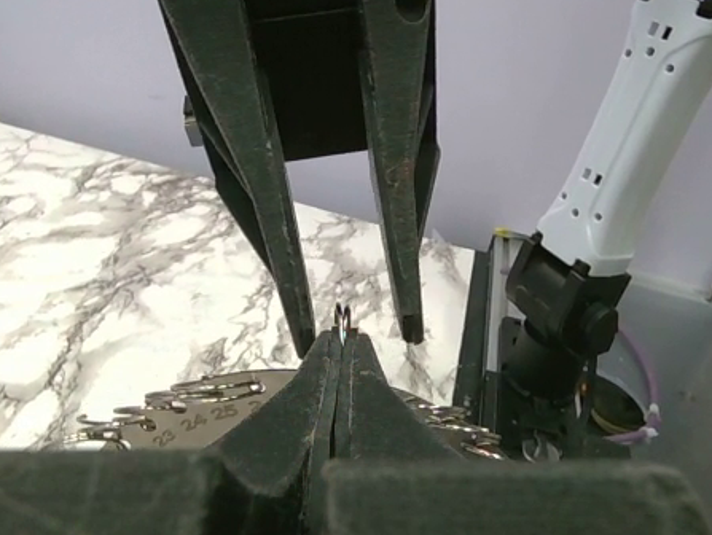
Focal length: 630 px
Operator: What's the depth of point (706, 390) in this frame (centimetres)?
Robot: 61.2 cm
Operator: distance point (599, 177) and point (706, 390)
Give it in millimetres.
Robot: 320 mm
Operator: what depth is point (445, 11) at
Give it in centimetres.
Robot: 70.8 cm
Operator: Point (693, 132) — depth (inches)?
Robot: 27.7 in
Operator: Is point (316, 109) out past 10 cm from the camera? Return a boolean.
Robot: True
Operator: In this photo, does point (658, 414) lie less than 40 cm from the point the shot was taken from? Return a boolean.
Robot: False
